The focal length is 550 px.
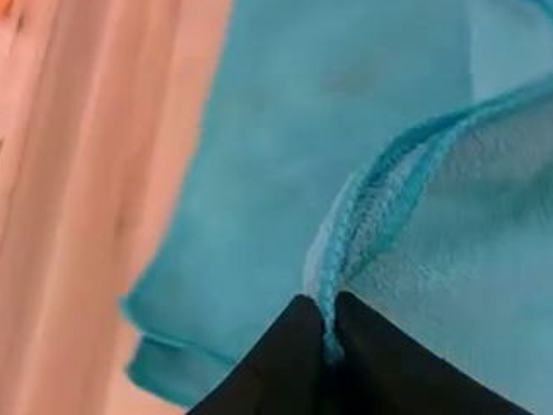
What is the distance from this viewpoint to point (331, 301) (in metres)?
0.10

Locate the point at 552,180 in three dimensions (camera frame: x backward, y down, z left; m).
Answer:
(-0.189, -0.009, -0.094)

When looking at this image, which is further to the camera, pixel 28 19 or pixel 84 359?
pixel 28 19

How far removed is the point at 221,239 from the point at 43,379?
100mm

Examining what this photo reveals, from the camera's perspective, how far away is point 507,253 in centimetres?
18.6

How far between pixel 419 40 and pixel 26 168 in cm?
19.4

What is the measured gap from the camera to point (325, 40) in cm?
23.8

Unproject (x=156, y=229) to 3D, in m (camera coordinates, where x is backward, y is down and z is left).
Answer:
(-0.241, 0.010, 0.053)

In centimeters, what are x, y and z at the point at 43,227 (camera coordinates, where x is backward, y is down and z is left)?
(-25.9, 1.0, 11.0)

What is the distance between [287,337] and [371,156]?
0.471 feet

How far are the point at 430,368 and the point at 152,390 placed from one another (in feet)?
0.55

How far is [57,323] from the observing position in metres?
0.24

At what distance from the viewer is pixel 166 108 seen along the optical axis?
0.843ft

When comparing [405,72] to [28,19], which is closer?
[405,72]

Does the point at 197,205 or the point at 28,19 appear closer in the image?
the point at 197,205

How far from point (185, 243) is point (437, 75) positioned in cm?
12.2

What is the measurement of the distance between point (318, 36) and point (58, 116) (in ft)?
0.44

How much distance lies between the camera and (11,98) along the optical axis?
11.44 inches

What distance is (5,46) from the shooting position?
0.30m

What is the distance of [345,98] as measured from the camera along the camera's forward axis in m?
0.23

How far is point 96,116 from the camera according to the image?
0.27 meters
